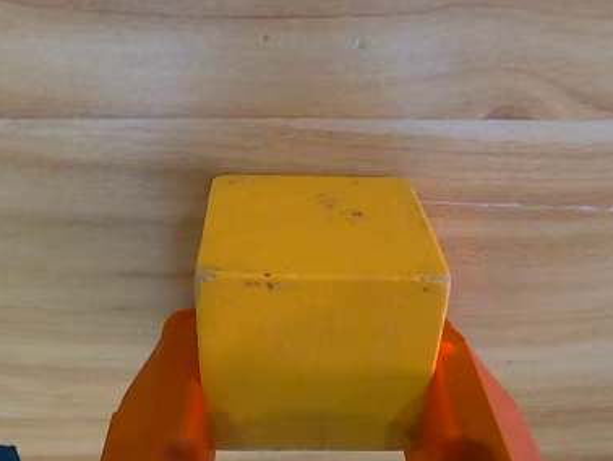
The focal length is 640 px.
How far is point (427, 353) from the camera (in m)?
0.112
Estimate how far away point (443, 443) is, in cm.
10.6
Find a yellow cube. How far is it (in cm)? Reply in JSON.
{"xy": [321, 278], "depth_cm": 10.3}
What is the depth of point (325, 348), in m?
0.111
